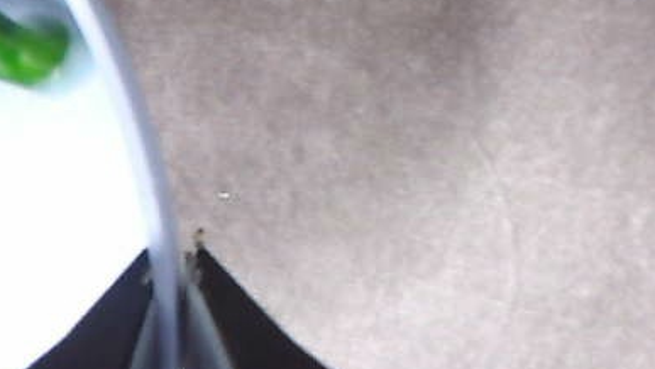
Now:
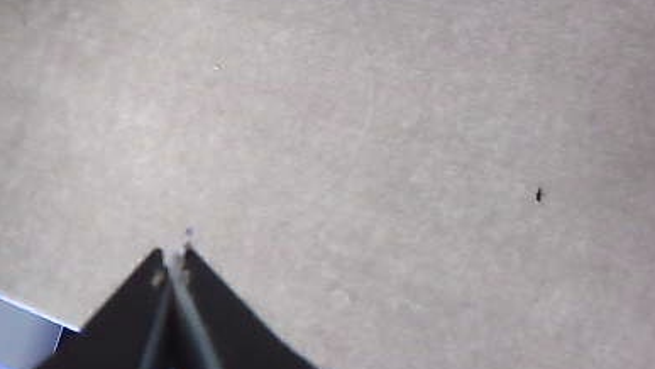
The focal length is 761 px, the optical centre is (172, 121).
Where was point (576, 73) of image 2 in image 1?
out of view
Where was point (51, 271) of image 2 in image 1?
out of view
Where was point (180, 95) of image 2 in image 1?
[179, 240]
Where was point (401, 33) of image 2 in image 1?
[551, 116]
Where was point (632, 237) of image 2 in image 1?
out of view
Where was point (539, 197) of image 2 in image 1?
out of view
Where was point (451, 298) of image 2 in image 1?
out of view
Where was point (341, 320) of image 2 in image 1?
out of view
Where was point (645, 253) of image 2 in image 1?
out of view
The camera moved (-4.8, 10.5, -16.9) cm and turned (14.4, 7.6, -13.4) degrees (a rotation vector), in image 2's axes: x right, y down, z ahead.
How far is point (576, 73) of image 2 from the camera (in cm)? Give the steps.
Same point in image 1: out of view, so can't triangulate
Depth by eye: about 32.5 cm
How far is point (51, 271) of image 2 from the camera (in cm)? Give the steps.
Same point in image 1: out of view, so can't triangulate
Depth by eye: about 40.1 cm
